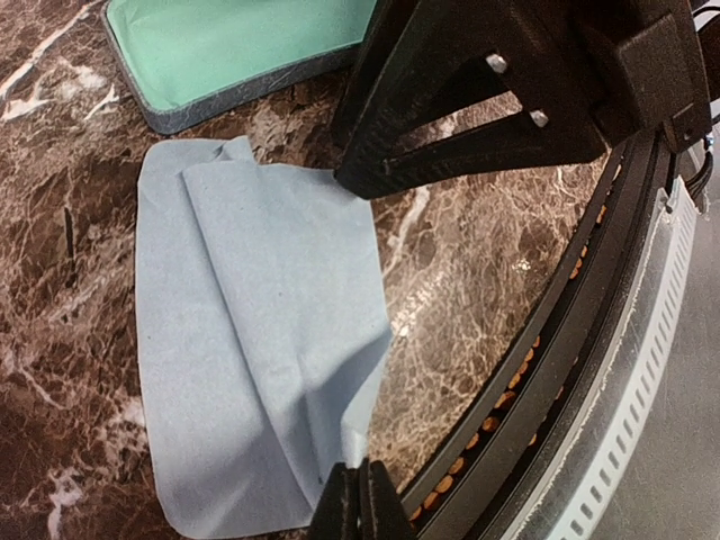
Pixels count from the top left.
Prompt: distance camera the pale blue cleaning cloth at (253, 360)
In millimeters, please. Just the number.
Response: 112

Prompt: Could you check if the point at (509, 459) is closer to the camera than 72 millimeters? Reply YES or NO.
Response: NO

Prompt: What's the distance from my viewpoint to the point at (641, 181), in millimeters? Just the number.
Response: 231

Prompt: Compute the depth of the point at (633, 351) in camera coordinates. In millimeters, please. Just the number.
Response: 183

